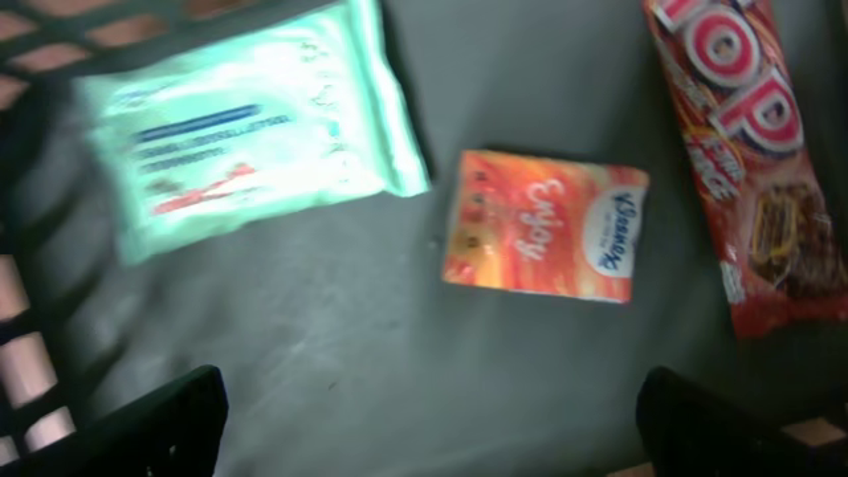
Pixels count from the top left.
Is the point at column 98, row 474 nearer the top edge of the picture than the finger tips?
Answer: no
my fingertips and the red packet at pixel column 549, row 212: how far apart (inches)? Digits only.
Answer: 3.6
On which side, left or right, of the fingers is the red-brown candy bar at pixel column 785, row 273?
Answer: right
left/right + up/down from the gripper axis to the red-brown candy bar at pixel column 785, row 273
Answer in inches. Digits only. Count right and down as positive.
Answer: 6.0, 0.8
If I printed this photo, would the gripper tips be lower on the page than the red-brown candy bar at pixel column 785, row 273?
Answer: yes
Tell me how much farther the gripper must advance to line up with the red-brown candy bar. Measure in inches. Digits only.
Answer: 3.4
